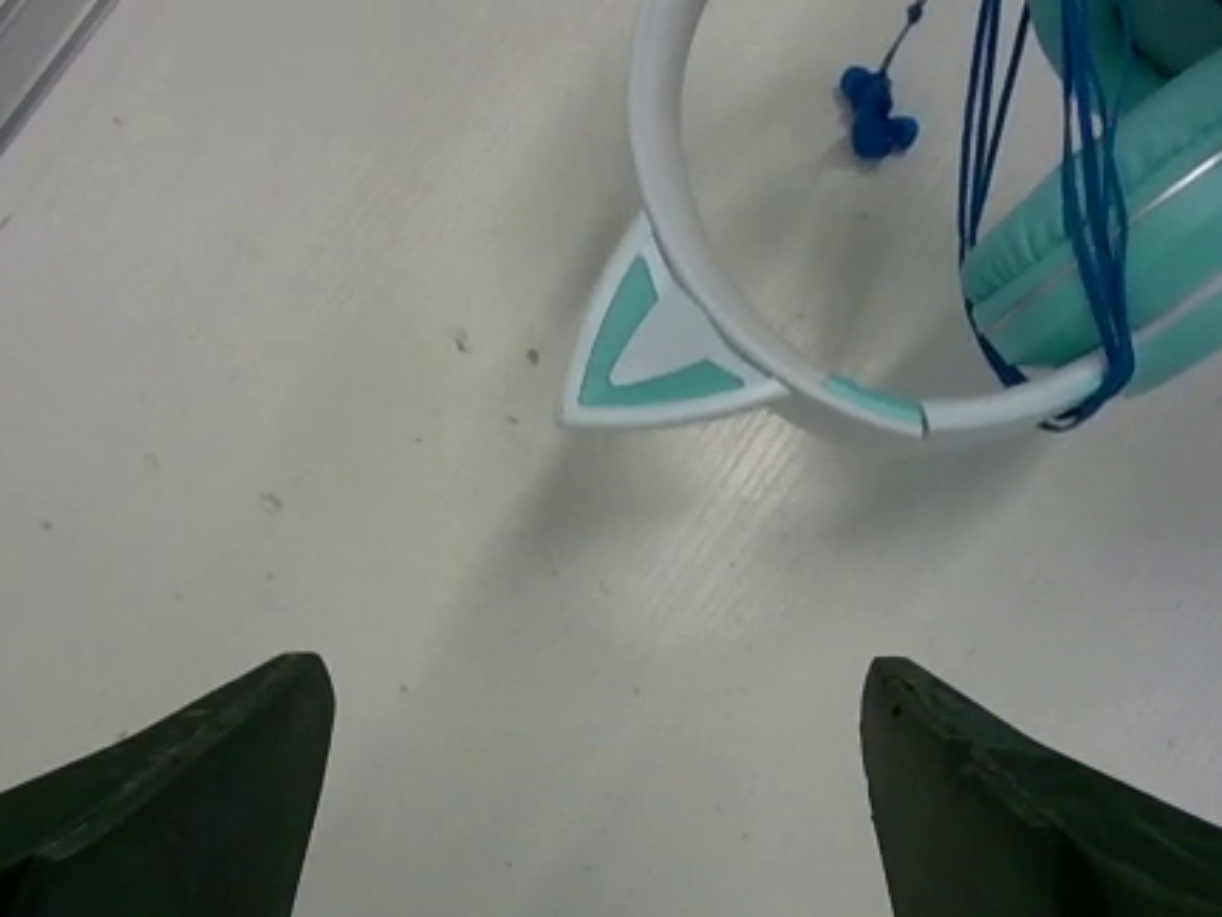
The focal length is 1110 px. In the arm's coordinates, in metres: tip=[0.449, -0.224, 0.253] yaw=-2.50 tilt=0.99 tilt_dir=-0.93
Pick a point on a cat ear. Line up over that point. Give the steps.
Cat ear: pixel (654, 366)
Spot straight below the gripper: (622, 679)
Offset right in the picture ≈ 0.010 m
Offset up in the picture ≈ 0.071 m
Picture right, in the arm's axes = (cos(yaw), sin(yaw)) = (cos(-2.50), sin(-2.50)) = (-0.801, -0.598)
Picture up, in the arm's axes = (-sin(yaw), cos(yaw)) = (0.598, -0.801)
Move = offset right · picture right + offset up · picture up = 0.010 · (-0.801, -0.598) + 0.071 · (0.598, -0.801) = (0.034, -0.063) m
Goal = tip + move = (0.449, -0.224) + (0.034, -0.063) = (0.483, -0.287) m
Distance to move = √(0.034² + (-0.063)²) = 0.072 m
Lined up already (within 0.02 m)? 0.072 ≥ 0.02, so no
